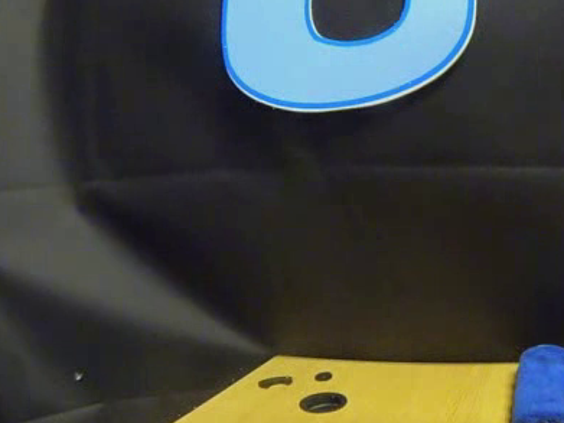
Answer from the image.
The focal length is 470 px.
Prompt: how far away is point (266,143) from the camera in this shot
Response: 0.519m

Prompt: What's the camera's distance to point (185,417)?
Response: 0.482m

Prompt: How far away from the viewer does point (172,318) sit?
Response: 0.660m

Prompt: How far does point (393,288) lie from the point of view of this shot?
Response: 0.510m

